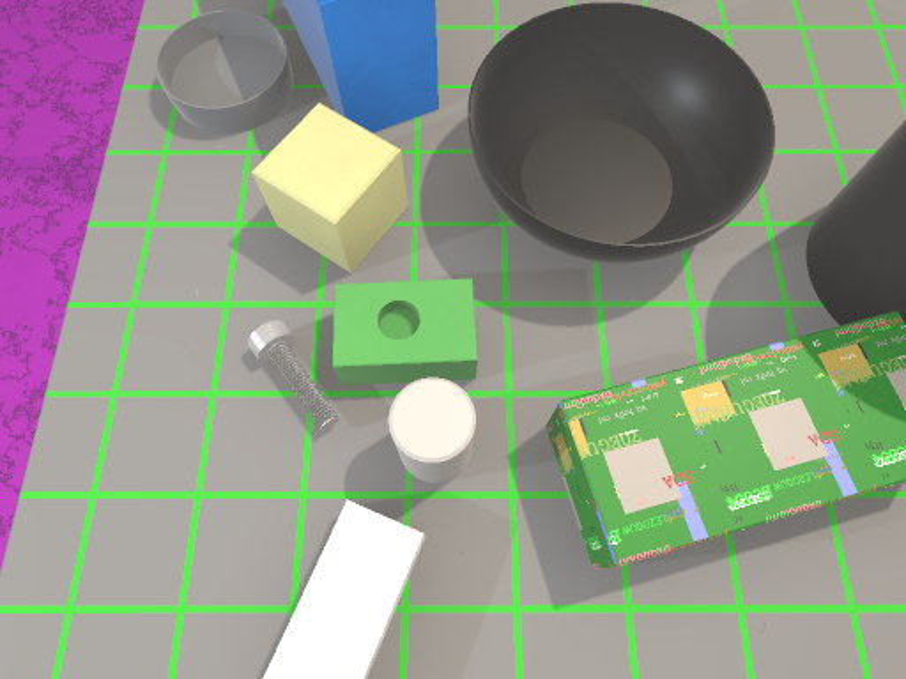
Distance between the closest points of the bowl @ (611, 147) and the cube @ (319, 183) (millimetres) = 32
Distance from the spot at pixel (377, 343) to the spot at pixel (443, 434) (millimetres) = 59
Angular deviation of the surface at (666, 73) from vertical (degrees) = 30
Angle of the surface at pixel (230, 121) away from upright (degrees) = 4
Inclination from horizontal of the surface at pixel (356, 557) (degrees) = 0
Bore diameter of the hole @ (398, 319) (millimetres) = 19
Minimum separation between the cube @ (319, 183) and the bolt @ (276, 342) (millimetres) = 41
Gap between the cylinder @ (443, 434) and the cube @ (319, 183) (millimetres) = 81
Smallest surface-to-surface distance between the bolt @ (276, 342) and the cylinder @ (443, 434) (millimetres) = 28
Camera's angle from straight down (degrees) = 22
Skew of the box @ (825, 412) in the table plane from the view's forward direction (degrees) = 75
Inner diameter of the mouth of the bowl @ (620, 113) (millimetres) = 137
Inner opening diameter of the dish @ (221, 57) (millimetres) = 69
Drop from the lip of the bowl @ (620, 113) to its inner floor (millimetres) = 50
